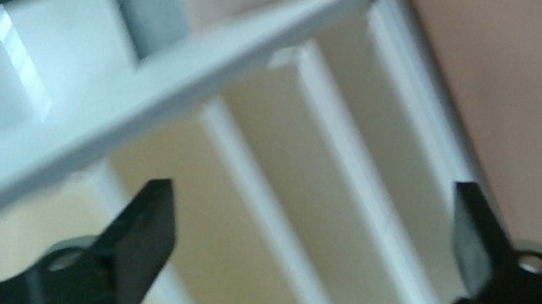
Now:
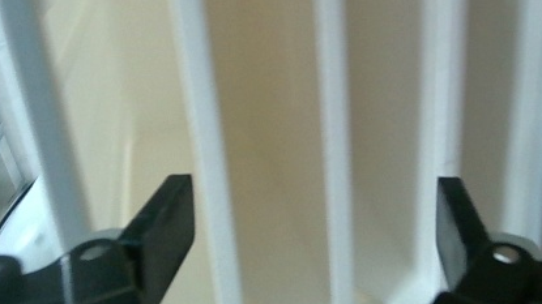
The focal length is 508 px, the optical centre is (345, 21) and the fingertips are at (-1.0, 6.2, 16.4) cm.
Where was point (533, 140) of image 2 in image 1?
[448, 167]
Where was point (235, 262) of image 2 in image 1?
out of view
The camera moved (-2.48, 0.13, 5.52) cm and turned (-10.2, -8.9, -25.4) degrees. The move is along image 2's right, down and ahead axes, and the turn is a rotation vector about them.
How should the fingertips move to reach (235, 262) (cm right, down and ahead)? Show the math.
Match in image 1: out of view, so can't triangulate
Estimated depth ≈ 25.3 cm
Right of the camera ≈ -5.5 cm
Down from the camera ≈ 12.2 cm
From the fingertips = (right, down, depth) - fingertips = (-5.5, 12.2, 25.3) - (-1.0, 6.2, 16.4) = (-4.5, 6.0, 8.9) cm
If I closed now, would that point be between the fingertips? no
